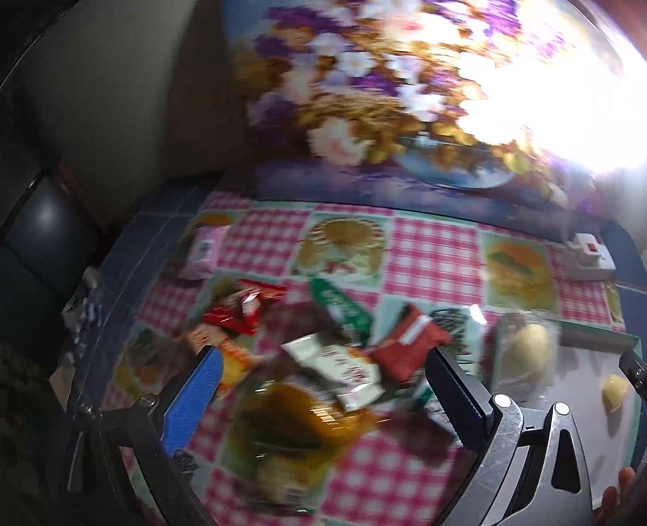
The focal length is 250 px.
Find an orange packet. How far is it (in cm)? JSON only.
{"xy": [311, 417], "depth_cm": 18.3}
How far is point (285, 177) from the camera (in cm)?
37.1
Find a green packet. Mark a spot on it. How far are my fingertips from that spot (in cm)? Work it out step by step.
Where the fingertips would meet: pixel (322, 342), depth ≈ 13.1 cm
Green packet: pixel (344, 304), depth ≈ 23.6 cm
Ahead = object depth - fingertip depth = 23.6 - 13.1 = 10.5 cm
Right of the fingertips ≈ 2.1 cm
Down from the fingertips ≈ -1.0 cm
Straight-line distance = √(ahead² + right² + down²) = √(10.5² + 2.1² + (-1.0)²) = 10.8 cm
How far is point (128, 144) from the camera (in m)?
0.51
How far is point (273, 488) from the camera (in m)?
0.16
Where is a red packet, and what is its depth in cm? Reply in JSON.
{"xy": [409, 344], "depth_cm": 21.6}
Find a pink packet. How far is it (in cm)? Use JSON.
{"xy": [206, 251], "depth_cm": 33.1}
